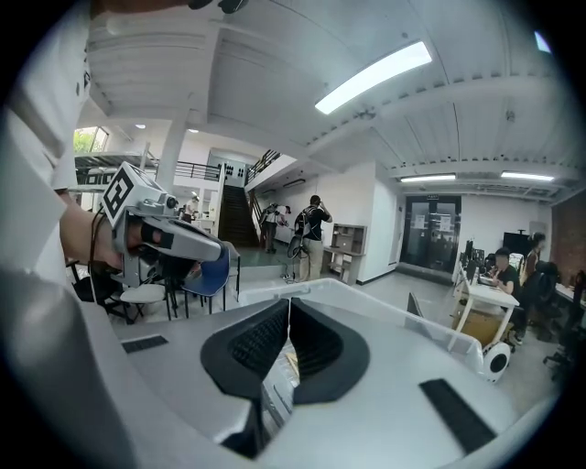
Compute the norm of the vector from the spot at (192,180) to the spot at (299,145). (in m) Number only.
6.319

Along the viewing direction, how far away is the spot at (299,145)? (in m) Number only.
2.688

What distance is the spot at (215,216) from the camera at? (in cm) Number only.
363.6

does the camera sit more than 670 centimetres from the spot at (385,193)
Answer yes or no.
No

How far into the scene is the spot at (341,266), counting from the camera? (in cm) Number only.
282.7

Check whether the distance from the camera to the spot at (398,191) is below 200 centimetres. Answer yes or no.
No

